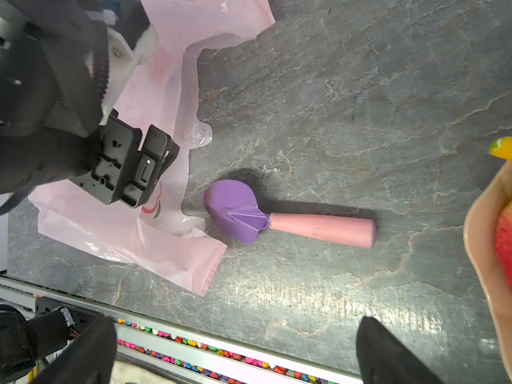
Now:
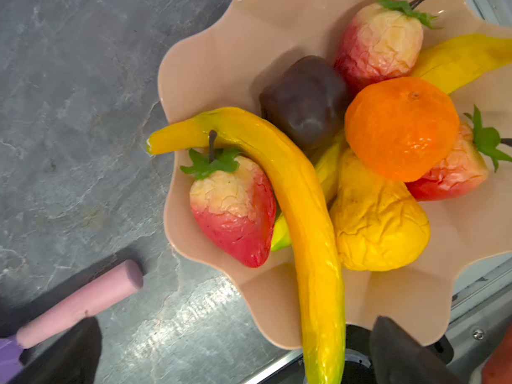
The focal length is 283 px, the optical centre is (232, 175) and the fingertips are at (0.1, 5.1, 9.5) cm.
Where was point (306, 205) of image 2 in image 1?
out of view
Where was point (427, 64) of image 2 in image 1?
out of view
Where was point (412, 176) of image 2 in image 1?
out of view
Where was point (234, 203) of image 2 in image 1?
out of view
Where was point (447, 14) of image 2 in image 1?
out of view
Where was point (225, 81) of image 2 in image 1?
out of view
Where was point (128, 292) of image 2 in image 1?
[361, 244]
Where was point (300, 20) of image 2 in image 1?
out of view
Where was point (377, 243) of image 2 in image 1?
out of view
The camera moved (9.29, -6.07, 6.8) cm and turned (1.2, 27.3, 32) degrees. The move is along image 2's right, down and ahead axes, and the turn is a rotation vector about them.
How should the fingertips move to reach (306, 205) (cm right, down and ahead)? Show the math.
In image 1: out of view, so can't triangulate
Depth by eye ≈ 17.8 cm
Right of the camera = (x - centre x) · depth / focal length = (306 - 232) · 17.8 / 283 = 4.7 cm
Down from the camera = (y - centre y) · depth / focal length = (205 - 175) · 17.8 / 283 = 1.9 cm
Offset = (right, down, depth) - fingertips = (4.7, 1.9, 17.8) - (0.1, 5.1, 9.5) = (4.6, -3.2, 8.3) cm
Would closing now pinch that exact spot? no
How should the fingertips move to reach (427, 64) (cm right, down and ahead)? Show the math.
In image 1: out of view, so can't triangulate
Depth by eye ≈ 18.2 cm
Right of the camera ≈ 12.6 cm
Down from the camera ≈ -6.6 cm
Offset = (right, down, depth) - fingertips = (12.6, -6.6, 18.2) - (0.1, 5.1, 9.5) = (12.5, -11.7, 8.7) cm
Would closing now pinch that exact spot? no
